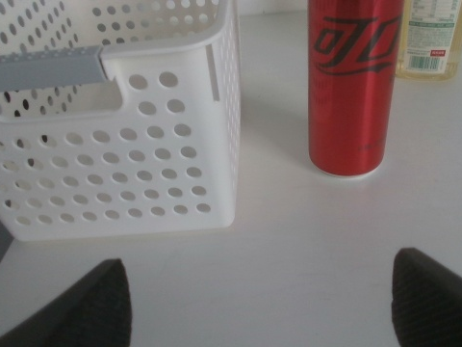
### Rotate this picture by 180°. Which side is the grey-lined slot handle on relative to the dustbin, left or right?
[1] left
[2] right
2

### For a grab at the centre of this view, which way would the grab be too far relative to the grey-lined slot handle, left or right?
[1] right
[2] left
1

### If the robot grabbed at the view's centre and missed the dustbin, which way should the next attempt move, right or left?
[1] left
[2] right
1

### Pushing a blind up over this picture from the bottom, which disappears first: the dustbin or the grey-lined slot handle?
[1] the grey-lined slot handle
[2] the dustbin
2

